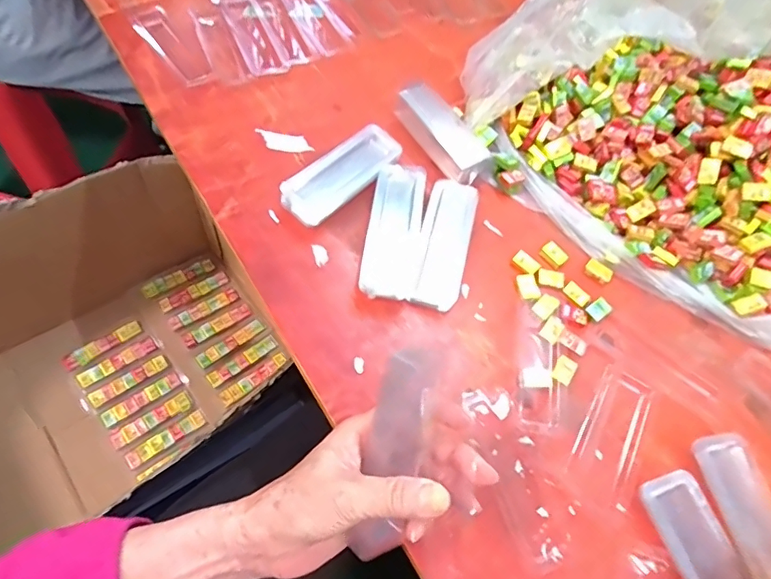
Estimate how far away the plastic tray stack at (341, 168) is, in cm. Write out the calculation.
Edges: (290, 212), (389, 134)
Real span ≈ 12.7 cm
Apparent span = sqrt((389 - 290)^2 + (212 - 134)^2) = 126 px
Focal length ≈ 510 px
Depth = focal length * real span / apparent span = 510 * 12.7 / 126 = 51.4 cm
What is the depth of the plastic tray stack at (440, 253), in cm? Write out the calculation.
Edges: (456, 181), (430, 307)
Real span ≈ 12.6 cm
Apparent span = sqrt((456 - 430)^2 + (307 - 181)^2) = 129 px
Depth = focal length * real span / apparent span = 510 * 12.6 / 129 = 49.8 cm
